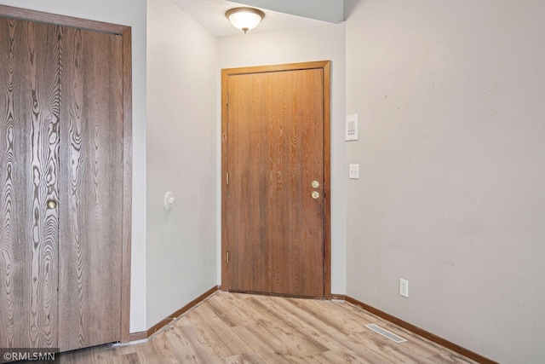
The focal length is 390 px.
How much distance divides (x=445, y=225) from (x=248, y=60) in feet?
6.92

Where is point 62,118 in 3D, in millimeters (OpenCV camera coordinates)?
(-1211, -369, 2262)

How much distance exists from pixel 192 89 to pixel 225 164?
720 millimetres

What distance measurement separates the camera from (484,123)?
2.14 meters

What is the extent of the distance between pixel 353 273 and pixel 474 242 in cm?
114

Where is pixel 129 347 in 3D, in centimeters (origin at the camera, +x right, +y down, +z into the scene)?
(-88, 101, 241)

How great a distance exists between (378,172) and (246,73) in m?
1.44

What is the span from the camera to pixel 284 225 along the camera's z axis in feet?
11.0

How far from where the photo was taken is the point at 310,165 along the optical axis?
329cm

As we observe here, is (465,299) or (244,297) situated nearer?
(465,299)

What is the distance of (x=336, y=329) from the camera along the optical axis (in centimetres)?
269

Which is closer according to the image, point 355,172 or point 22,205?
point 22,205

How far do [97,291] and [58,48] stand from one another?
1439mm

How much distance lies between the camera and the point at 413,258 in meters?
2.62

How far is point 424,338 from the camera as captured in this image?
2.52 m

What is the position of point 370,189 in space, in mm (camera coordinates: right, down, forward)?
(749, 58, 2984)

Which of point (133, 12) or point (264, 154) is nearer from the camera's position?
point (133, 12)

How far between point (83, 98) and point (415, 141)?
2092 millimetres

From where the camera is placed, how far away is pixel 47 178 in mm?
2229

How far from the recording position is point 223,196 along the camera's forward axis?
3.51m

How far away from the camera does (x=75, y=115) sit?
2295 millimetres
